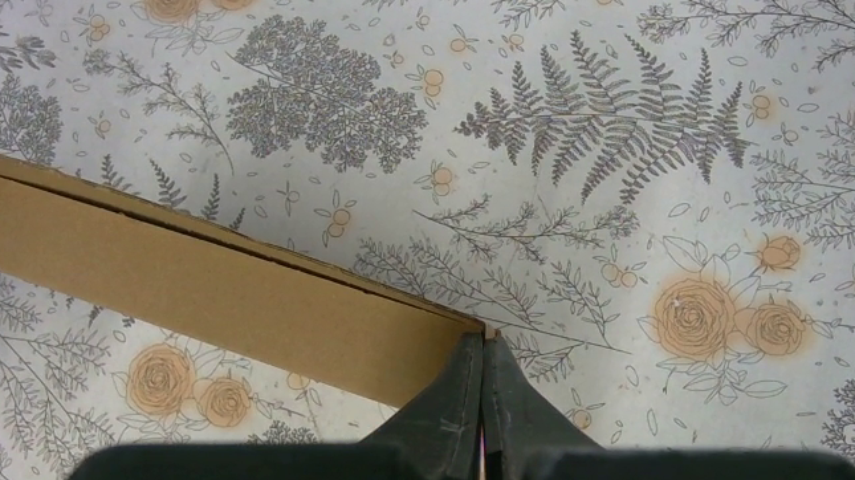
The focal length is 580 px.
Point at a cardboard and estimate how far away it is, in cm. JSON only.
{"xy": [61, 232], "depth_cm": 18.6}
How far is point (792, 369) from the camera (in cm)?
28.6
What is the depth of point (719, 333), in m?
0.292
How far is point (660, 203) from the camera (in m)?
0.306
